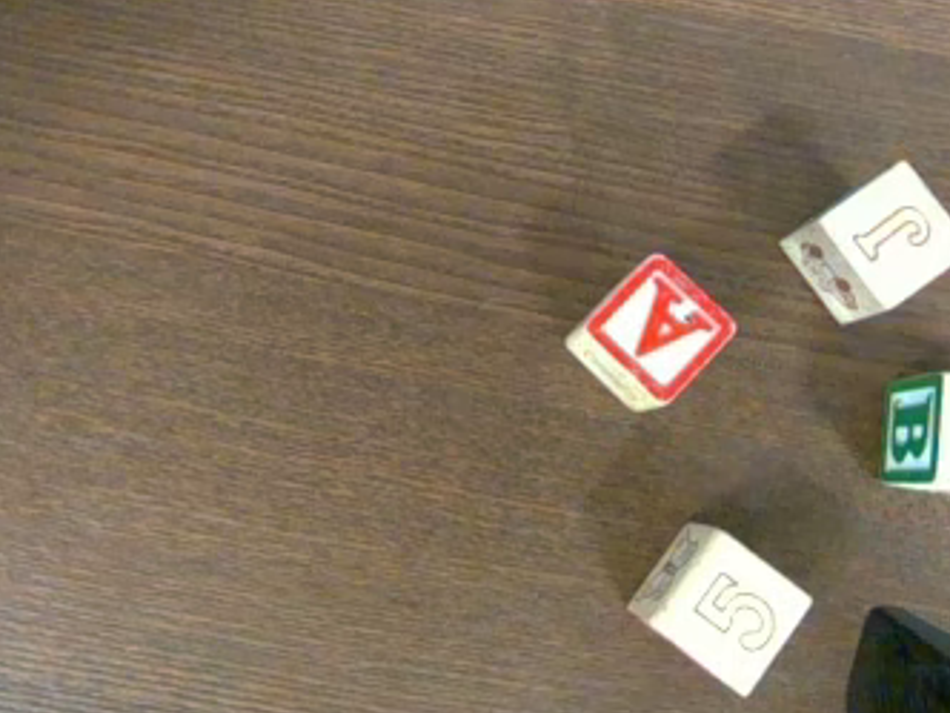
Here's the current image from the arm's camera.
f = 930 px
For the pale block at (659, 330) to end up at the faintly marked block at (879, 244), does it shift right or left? right
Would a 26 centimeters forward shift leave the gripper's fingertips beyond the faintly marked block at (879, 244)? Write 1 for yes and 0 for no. 1
